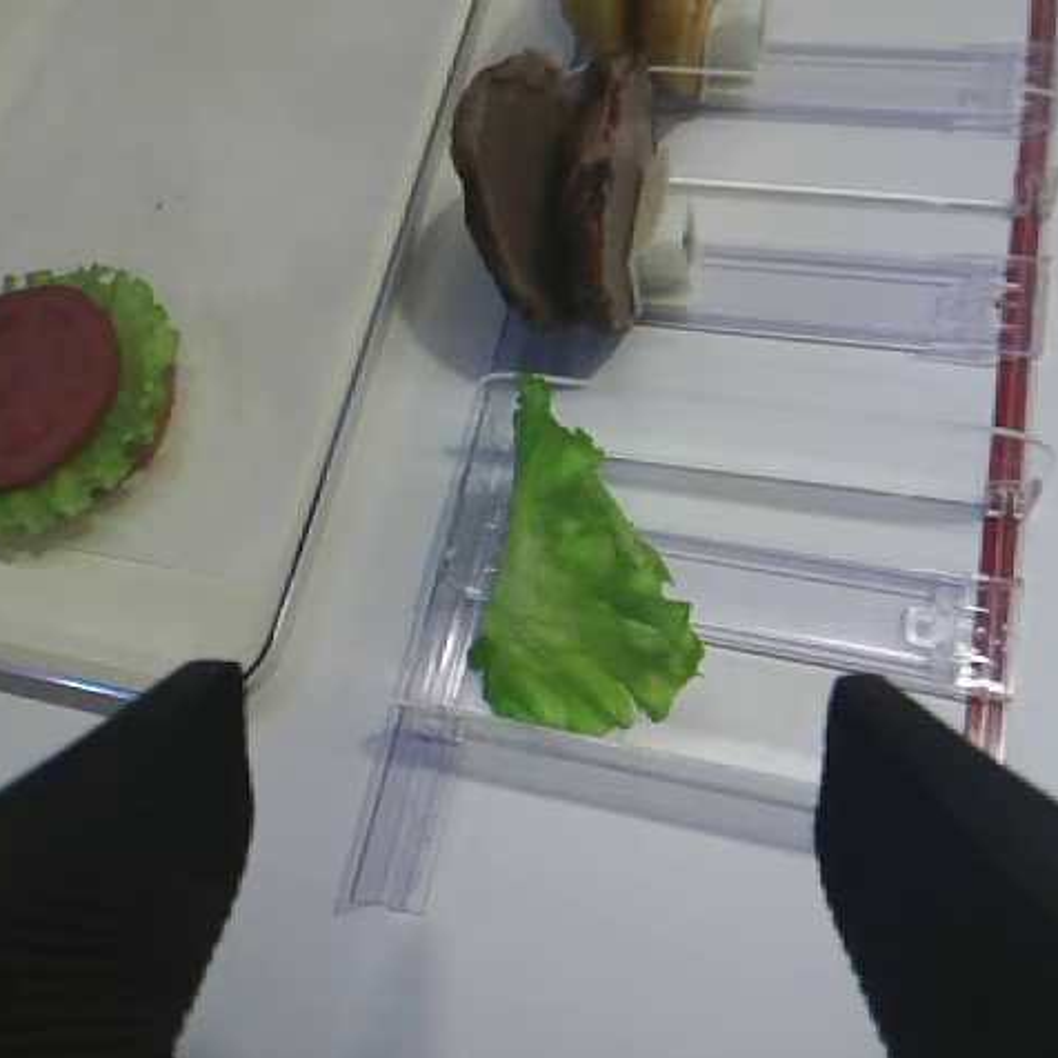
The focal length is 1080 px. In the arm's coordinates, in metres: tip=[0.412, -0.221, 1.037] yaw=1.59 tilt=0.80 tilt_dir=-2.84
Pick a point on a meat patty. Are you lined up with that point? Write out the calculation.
Meat patty: at (23, 387)
Where the gripper would land if it went straight down: (749, 861)
Error right in the image ≈ -0.252 m
Error up in the image ≈ 0.168 m
Image right, in the arm's axes = (cos(yaw), sin(yaw)) = (cos(1.59), sin(1.59)) = (-0.019, 1.000)
Image up, in the arm's axes = (-sin(yaw), cos(yaw)) = (-1.000, -0.019)
Move = error right × image right + error up × image up = -0.252 × (-0.019, 1.000) + 0.168 × (-1.000, -0.019) = (-0.163, -0.255) m
Target = tip + move = (0.412, -0.221) + (-0.163, -0.255) = (0.249, -0.476) m
Length of the move = √((-0.163)² + (-0.255)²) = 0.303 m
Lined up (within 0.02 m)? 0.303 ≥ 0.02, so no
